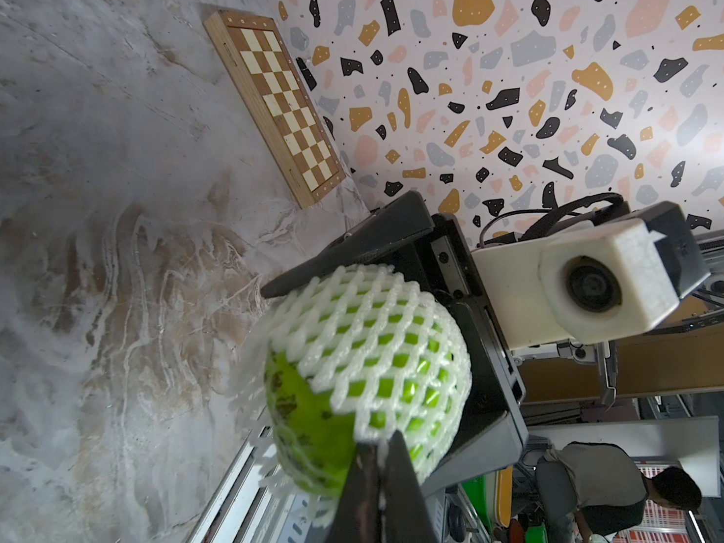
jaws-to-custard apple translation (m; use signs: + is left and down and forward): [0.022, -0.003, 0.004]
